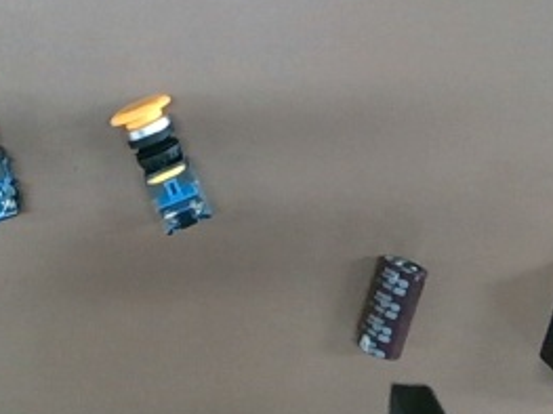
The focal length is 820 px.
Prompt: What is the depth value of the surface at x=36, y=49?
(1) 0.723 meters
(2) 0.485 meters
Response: (2) 0.485 meters

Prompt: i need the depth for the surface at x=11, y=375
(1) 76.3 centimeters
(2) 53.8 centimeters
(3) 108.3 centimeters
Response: (2) 53.8 centimeters

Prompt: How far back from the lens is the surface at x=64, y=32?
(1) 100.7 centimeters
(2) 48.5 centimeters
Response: (2) 48.5 centimeters

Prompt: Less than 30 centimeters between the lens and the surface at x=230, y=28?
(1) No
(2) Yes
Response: (1) No

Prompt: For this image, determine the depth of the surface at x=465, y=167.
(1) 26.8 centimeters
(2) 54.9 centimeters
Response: (2) 54.9 centimeters

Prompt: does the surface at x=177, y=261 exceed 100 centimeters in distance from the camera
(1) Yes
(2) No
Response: (2) No

